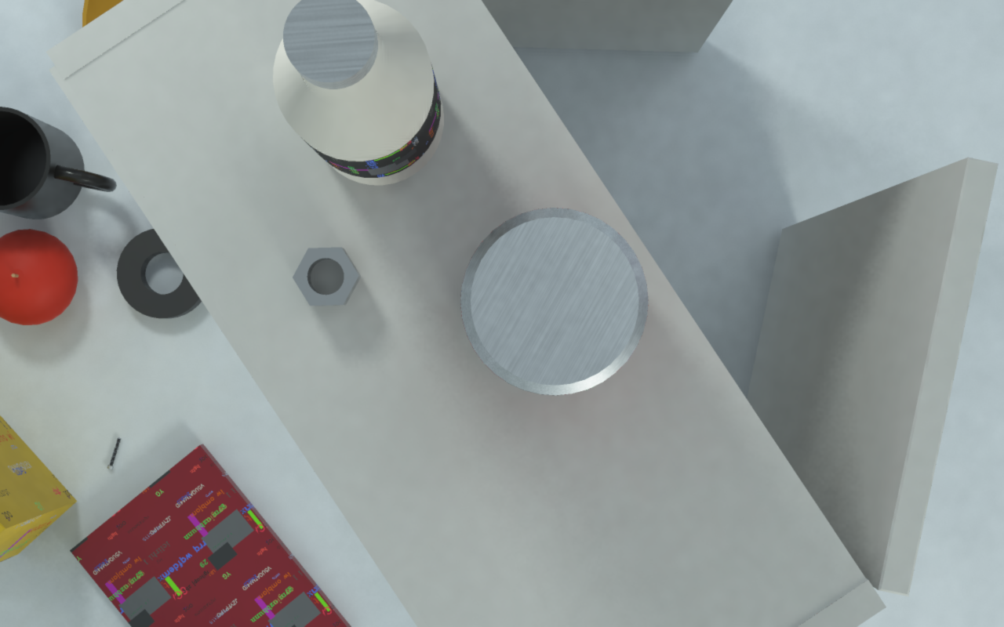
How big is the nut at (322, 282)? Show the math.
Actual span ≈ 2.9 cm
Edges: (311, 305), (342, 247)
Apparent span = √((342 − 311)² + (305 − 247)²) = 66 px
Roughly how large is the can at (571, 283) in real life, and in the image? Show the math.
Actual span ≈ 7.3 cm
Edges: (488, 367), (620, 235)
Apparent span = √((620 − 488)² + (367 − 235)²) = 187 px
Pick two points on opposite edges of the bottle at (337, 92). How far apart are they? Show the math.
Actual span ≈ 6.5 cm
Edges: (274, 92), (438, 92)
Apparent span = 438 − 274 = 164 px
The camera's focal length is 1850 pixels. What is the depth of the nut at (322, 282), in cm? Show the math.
Depth = focal length × actual span ÷ apparent span = 1850 × 2.9 ÷ 66 = 81.3 cm
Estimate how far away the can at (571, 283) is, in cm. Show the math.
Depth = focal length × actual span ÷ apparent span = 1850 × 7.3 ÷ 187 = 72.2 cm
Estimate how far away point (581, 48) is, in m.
1.400
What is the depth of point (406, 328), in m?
0.837
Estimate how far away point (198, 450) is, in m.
1.388
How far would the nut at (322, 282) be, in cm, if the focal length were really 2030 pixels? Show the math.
Depth = focal length × actual span ÷ apparent span = 2030 × 2.9 ÷ 66 = 89.2 cm
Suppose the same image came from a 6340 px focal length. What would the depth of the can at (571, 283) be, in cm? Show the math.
Depth = focal length × actual span ÷ apparent span = 6340 × 7.3 ÷ 187 = 247.5 cm
